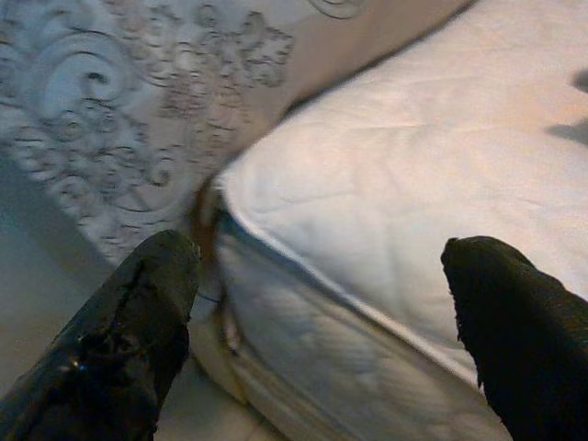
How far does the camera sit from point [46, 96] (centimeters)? 25.3 centimeters
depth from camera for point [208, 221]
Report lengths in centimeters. 38.9 centimeters
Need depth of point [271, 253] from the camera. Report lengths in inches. 14.1 inches
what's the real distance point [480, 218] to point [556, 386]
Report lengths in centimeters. 28.5 centimeters
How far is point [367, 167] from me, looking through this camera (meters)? 0.375 meters
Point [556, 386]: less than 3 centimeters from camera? No
